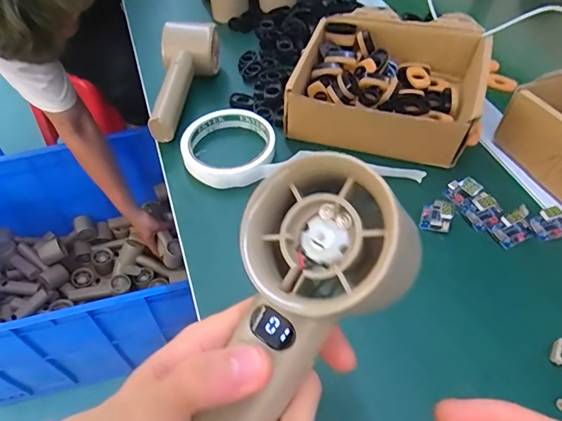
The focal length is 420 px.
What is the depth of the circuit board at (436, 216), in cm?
35.3
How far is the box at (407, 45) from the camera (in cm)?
41.8
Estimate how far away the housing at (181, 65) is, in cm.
45.9
